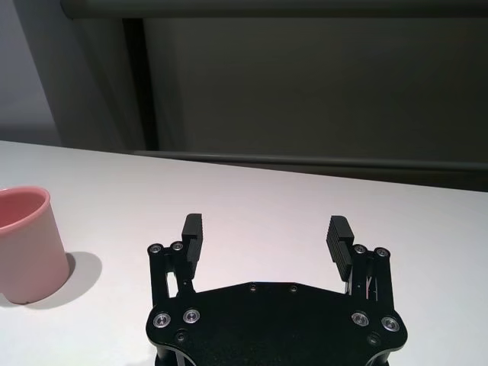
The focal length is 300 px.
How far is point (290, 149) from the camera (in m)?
0.946
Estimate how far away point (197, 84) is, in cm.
87.7
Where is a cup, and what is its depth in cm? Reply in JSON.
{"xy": [25, 244], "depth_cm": 22.8}
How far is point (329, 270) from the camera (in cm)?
28.9
